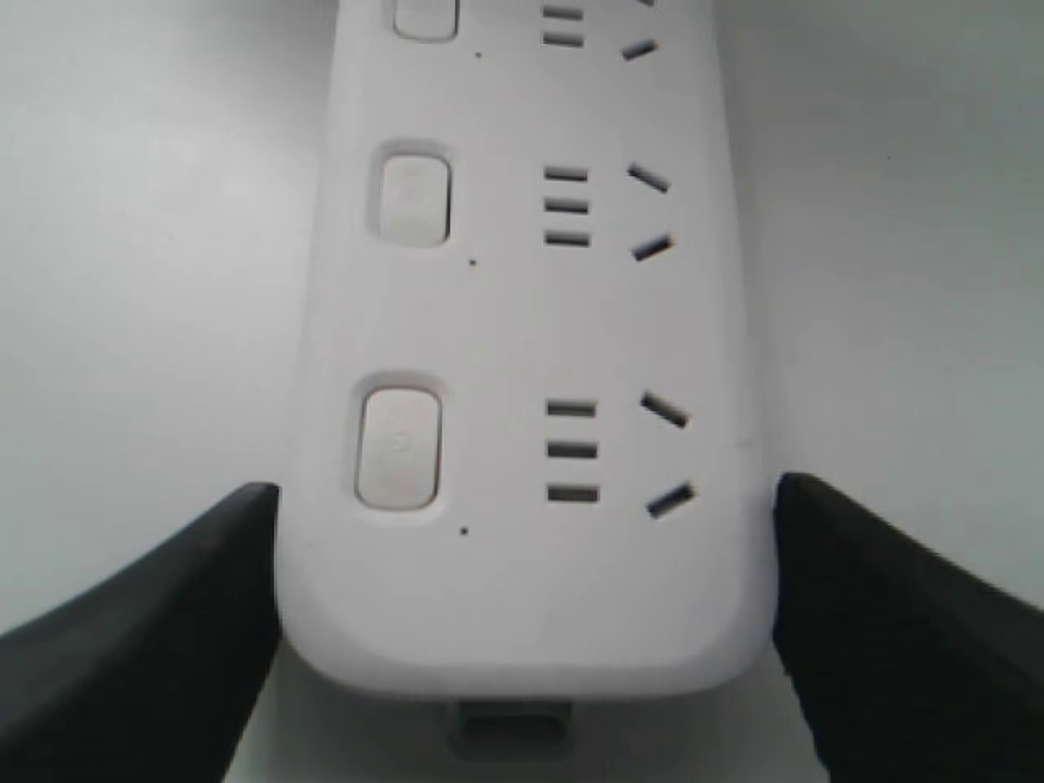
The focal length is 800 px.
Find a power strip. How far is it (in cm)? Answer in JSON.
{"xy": [527, 509], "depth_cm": 10.7}
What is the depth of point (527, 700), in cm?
10.3
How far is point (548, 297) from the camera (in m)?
0.119
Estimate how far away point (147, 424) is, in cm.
13.7
